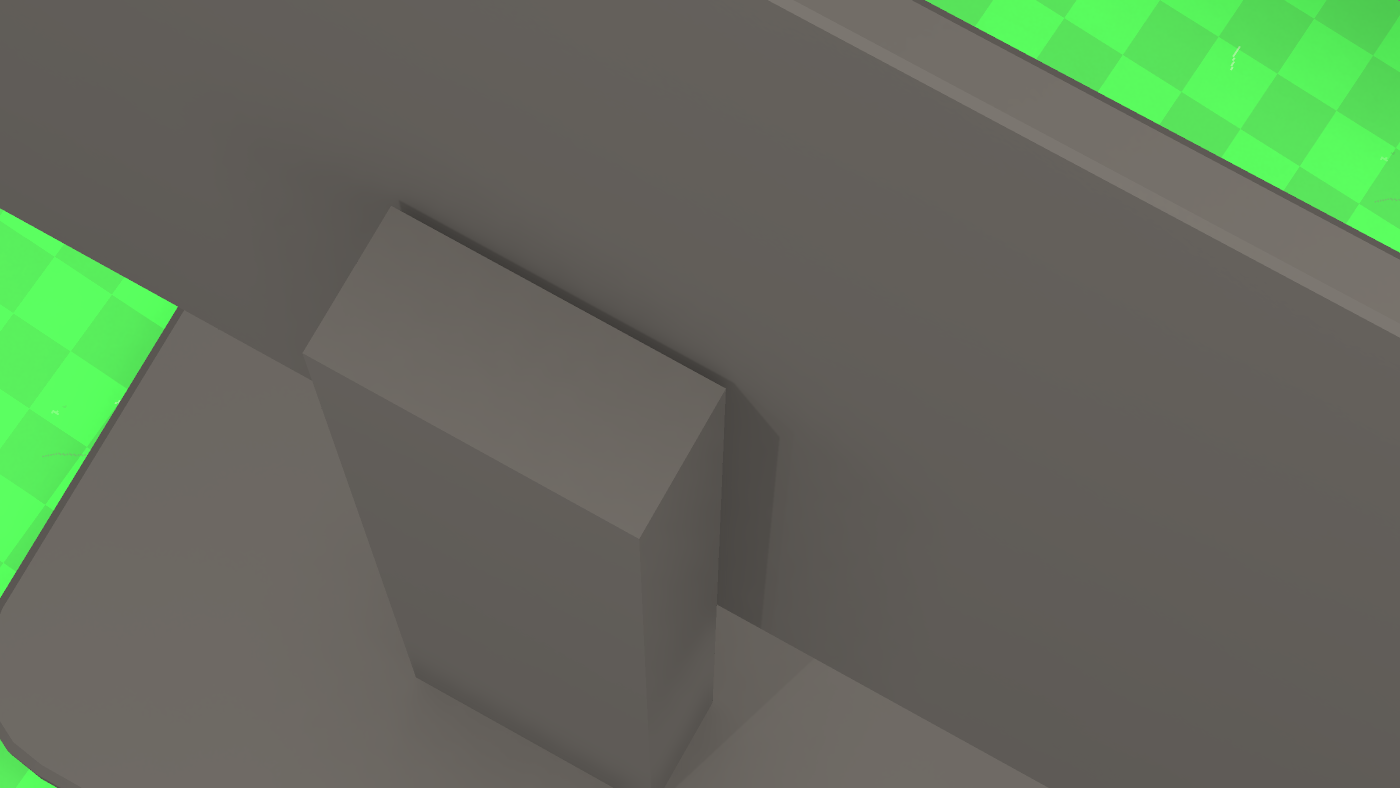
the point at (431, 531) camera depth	699mm
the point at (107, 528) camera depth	884mm
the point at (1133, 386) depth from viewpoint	509mm
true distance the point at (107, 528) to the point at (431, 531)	201mm
